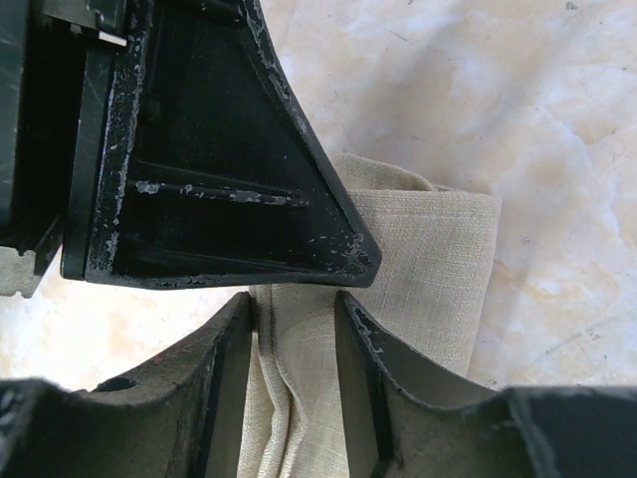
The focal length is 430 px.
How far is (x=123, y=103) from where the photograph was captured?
0.085 meters

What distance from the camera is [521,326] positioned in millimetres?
170

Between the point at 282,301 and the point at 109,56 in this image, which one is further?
the point at 282,301

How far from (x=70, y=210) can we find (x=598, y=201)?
0.175m

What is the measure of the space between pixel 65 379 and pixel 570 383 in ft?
0.861

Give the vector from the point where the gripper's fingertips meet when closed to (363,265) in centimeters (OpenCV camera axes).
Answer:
(2.3, -1.3, -1.4)

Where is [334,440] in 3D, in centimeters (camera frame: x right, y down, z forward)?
(0.7, 8.1, 17.3)

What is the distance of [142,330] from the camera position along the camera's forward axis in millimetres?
231

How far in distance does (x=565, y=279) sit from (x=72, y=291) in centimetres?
25.7

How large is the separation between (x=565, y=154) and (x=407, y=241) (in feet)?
0.259

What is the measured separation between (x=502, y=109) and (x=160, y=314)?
0.192 m

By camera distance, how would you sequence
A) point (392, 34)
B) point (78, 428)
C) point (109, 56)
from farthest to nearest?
point (392, 34), point (109, 56), point (78, 428)

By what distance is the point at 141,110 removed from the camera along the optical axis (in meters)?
0.091

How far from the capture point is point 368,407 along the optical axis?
78 mm

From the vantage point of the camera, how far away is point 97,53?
3.17 inches

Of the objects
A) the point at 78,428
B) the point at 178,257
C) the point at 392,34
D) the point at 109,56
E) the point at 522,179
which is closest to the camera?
the point at 78,428

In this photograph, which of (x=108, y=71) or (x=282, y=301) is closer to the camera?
(x=108, y=71)

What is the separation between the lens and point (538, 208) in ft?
0.561

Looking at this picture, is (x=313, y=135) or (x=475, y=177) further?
(x=475, y=177)

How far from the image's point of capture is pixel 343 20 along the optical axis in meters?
0.204

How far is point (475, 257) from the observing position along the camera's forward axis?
15.3cm

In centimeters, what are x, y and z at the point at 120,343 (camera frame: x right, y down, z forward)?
(-11.1, 5.8, 23.6)

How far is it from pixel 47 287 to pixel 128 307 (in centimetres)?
6.6

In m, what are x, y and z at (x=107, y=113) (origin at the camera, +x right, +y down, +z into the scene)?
(-0.042, -0.025, 0.085)

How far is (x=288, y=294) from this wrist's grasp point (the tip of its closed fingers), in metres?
0.005

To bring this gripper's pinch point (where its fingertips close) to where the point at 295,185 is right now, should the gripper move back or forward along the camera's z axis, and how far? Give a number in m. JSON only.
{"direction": "back", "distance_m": 0.034}

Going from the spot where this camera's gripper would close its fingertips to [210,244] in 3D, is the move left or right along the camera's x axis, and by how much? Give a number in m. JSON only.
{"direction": "left", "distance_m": 0.019}
